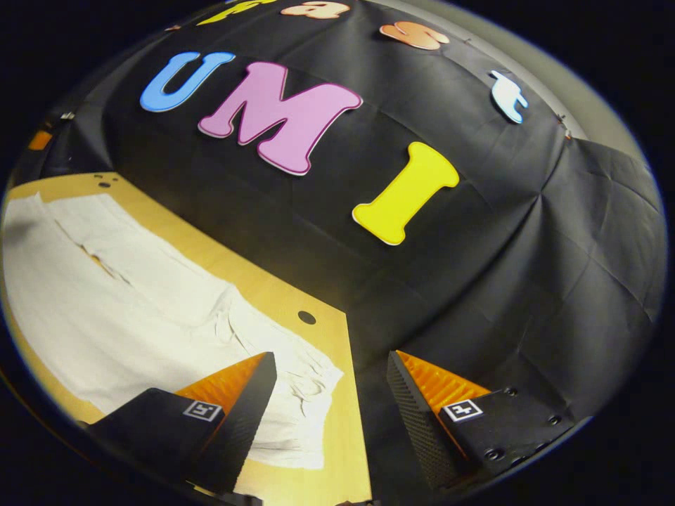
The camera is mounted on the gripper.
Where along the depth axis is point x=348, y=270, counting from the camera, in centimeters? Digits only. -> 60.3
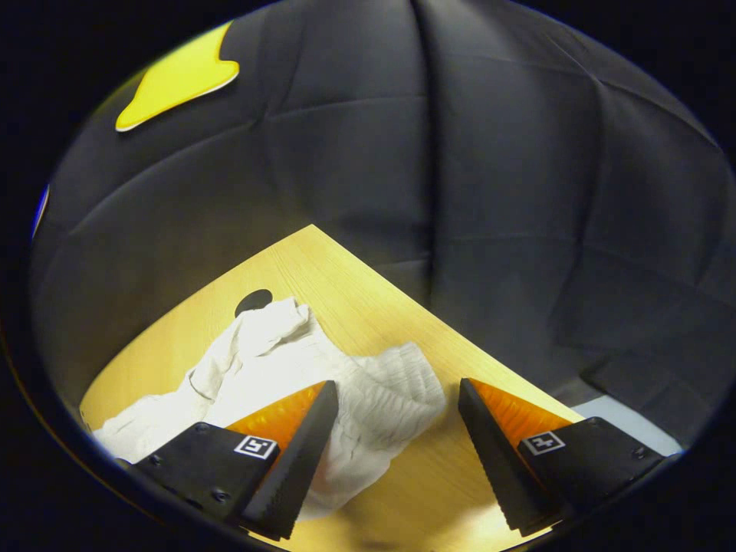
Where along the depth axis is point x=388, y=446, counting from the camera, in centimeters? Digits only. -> 11.0
